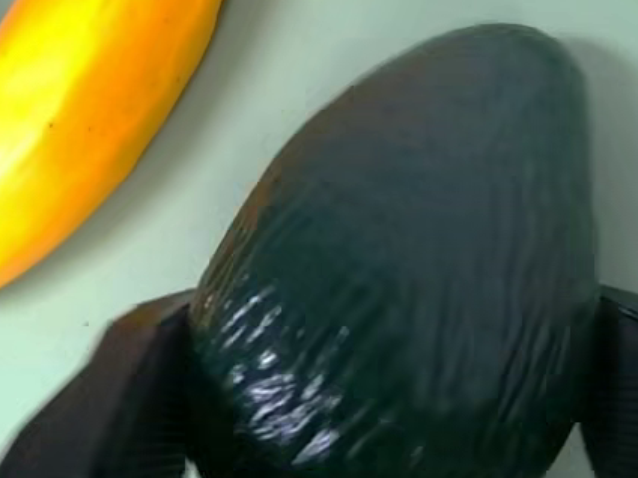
<question>From the spot at pixel 276,361, how far is the spot at pixel 411,62? Measure in millimeters.</question>
<answer>It comes to 52 mm.</answer>
<question>Can you measure the avocado located at 405,301 to the spot at pixel 295,23? Measure in millimeters.</question>
<answer>Somewhere around 96 mm.</answer>
<question>How do the spot at pixel 24,86 and the avocado located at 405,301 compare, which is closer to the camera?</question>
<answer>The avocado located at 405,301 is in front.</answer>
